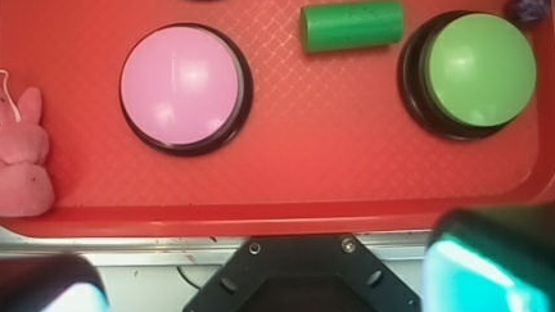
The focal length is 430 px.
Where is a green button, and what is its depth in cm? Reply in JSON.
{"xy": [477, 69], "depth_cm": 25.3}
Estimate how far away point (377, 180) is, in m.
0.285
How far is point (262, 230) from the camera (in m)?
0.269
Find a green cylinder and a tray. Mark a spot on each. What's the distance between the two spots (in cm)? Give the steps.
Green cylinder: at (353, 25), depth ≈ 26.1 cm
Tray: at (72, 159), depth ≈ 28.1 cm
Offset across the image ≈ 20.3 cm
Depth offset = 28.1 - 26.1 = 2.0 cm
Total distance = sqrt(offset across the image^2 + depth offset^2) = sqrt(20.3^2 + 2.0^2) = 20.4 cm
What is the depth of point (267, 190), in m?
0.283
